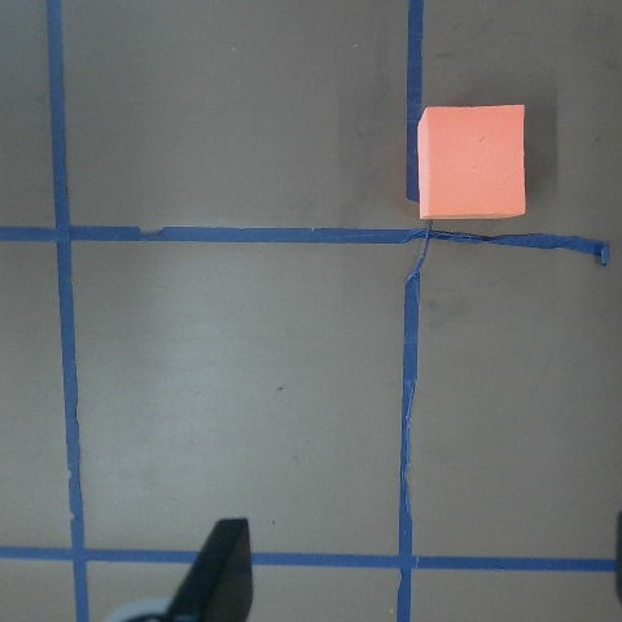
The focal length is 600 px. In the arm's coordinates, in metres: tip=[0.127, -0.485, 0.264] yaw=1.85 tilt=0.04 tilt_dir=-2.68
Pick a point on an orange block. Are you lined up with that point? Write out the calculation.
Orange block: pixel (469, 148)
Going straight down, the gripper lands at: (408, 371)
Error right in the image ~ 0.037 m
Error up in the image ~ 0.140 m
Image right, in the arm's axes = (cos(yaw), sin(yaw)) = (cos(1.85), sin(1.85)) = (-0.276, 0.961)
Image up, in the arm's axes = (-sin(yaw), cos(yaw)) = (-0.961, -0.276)
Move = error right * image right + error up * image up = 0.037 * (-0.276, 0.961) + 0.140 * (-0.961, -0.276) = (-0.145, -0.003) m
New position = tip + move = (0.127, -0.485) + (-0.145, -0.003) = (-0.018, -0.488) m
Length of the move = sqrt((-0.145)**2 + (-0.003)**2) = 0.145 m
Lined up (within 0.02 m)? 0.145 >= 0.02, so no
